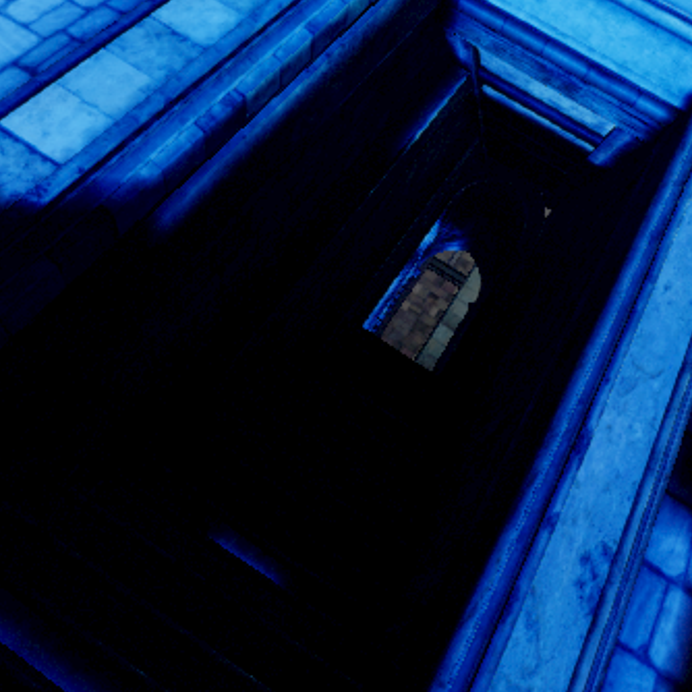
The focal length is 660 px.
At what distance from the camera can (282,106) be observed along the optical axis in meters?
3.89

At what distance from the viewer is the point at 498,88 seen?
23.9ft

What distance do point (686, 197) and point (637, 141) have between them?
2.40 meters

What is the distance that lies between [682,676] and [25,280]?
3.44 m

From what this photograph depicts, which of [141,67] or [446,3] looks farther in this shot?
[446,3]

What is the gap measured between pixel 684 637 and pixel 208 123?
11.3 feet

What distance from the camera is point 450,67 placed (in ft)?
23.2

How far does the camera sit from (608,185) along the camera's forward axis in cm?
672

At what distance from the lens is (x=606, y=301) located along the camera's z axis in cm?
365

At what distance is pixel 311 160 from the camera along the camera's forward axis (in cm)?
503

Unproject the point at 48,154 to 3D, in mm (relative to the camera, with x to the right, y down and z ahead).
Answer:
(-1328, -890, 3036)

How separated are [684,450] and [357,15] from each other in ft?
11.0

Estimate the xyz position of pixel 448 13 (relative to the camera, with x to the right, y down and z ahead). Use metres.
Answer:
(0.92, -2.97, 5.47)

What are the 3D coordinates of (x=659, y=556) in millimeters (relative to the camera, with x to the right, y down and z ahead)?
(1592, 1028, 3376)

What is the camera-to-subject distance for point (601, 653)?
2876 mm

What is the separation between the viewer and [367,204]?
6.51 metres

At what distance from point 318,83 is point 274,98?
0.46 meters

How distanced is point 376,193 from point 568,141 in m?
3.41

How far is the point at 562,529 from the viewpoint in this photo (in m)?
2.98
